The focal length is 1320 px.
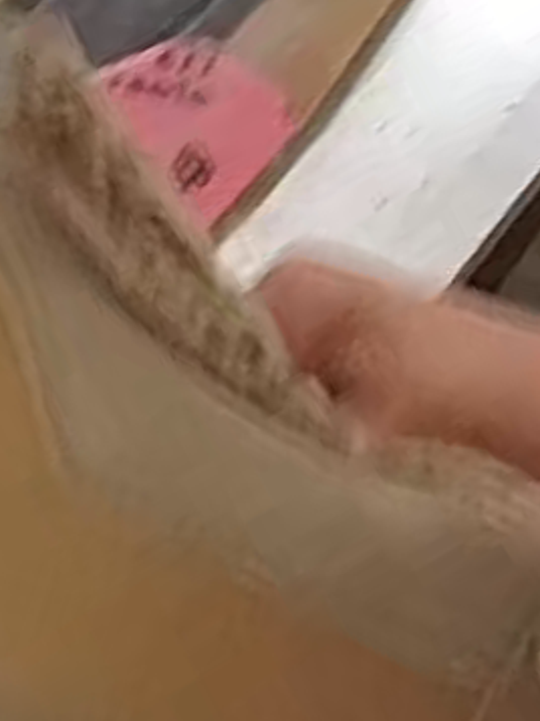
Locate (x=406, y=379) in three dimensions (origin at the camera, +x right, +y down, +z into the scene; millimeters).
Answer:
(28, 4, 273)

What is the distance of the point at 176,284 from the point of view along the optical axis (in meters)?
0.206

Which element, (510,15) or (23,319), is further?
(510,15)

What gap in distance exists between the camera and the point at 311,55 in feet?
1.346

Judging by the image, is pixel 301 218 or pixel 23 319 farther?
pixel 301 218

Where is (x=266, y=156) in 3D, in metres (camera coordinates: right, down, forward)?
(-0.001, -0.063, 0.403)

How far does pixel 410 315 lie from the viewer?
28.7 cm

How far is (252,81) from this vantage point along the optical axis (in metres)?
0.399

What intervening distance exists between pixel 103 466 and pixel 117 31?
213mm

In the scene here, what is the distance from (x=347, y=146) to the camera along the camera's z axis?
418 millimetres

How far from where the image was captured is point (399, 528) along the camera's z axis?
0.661ft

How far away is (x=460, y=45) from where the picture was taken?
0.438m

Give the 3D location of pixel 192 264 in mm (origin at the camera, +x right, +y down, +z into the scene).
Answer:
(-12, -15, 207)

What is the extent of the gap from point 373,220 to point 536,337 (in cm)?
11.9

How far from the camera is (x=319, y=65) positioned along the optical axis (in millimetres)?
413

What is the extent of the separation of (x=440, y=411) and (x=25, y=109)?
11.1cm

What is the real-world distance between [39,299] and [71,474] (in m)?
0.027

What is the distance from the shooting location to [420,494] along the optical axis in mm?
205

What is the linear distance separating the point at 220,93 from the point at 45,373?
21.1 cm

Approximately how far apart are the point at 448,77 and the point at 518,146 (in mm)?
35
